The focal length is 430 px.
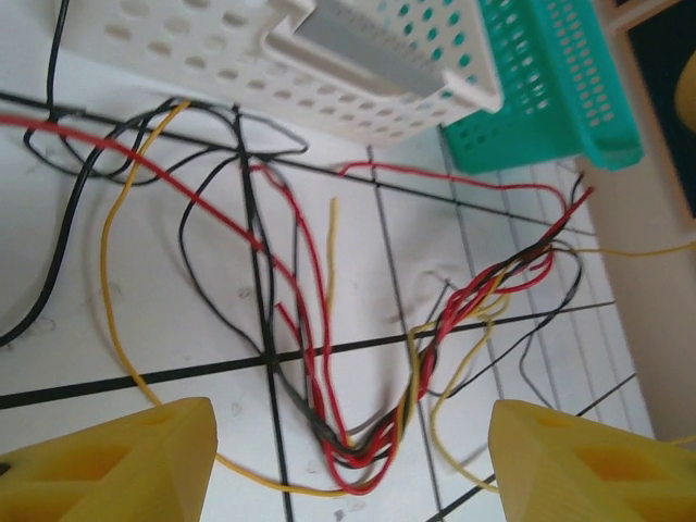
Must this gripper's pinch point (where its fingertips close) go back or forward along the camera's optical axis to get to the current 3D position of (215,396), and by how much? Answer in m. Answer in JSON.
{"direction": "forward", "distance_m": 0.075}

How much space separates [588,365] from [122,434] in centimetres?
50.6

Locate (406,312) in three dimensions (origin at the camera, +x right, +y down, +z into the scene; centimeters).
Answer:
(3.7, 3.0, 26.6)

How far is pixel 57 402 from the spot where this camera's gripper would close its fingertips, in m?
0.100

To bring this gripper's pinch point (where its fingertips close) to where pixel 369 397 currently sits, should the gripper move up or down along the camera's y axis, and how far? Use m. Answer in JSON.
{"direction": "down", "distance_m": 0.036}

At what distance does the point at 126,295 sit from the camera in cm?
15.5

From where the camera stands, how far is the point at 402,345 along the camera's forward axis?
25.6 cm

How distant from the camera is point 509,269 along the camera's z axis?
24.9 cm

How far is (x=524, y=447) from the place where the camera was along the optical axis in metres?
0.078

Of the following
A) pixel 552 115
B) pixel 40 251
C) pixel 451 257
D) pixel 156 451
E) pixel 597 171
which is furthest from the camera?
pixel 597 171

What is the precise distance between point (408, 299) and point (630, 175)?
1.872ft

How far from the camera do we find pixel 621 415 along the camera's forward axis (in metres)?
0.499

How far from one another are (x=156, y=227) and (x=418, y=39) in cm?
21.0

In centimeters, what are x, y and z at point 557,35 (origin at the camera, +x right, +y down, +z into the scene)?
(23.5, -25.3, 47.3)

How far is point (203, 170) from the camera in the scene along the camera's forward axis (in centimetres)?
19.2

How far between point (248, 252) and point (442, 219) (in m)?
0.179

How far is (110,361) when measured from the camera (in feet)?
0.478

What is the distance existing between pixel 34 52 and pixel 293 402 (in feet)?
0.555

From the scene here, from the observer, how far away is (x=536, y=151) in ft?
1.004

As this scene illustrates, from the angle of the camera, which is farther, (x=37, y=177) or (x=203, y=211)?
(x=203, y=211)

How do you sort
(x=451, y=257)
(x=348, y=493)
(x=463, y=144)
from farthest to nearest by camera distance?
(x=463, y=144) → (x=451, y=257) → (x=348, y=493)

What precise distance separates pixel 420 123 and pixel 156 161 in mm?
151

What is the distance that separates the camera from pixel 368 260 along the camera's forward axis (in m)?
0.254

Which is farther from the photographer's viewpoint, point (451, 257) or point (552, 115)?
point (451, 257)

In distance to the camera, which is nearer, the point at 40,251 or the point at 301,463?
the point at 40,251

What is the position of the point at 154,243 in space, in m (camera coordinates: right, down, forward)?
(-0.075, -0.008, 0.168)

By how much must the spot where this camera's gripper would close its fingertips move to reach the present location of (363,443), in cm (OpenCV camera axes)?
(0.7, 5.5, 11.9)
